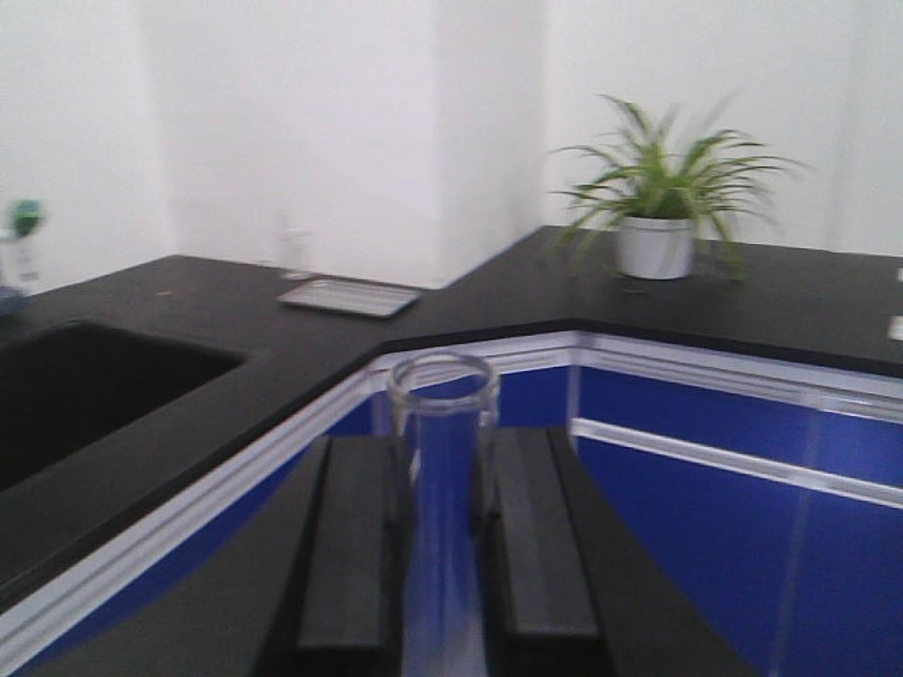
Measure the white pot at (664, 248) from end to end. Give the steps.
Physical size ≈ 15.0 cm
Opposite edges: (617, 248), (693, 248)
Size in the image = 693 − 617 = 76 px
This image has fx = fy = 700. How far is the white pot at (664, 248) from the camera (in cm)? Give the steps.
Depth = focal length × physical size / size in the image = 700 × 15.0 / 76 = 138.2 cm
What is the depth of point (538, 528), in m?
0.089
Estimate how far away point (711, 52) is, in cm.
166.4
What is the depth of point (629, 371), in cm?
124.0
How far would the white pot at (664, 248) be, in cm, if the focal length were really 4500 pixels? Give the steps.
Depth = focal length × physical size / size in the image = 4500 × 15.0 / 76 = 888.2 cm
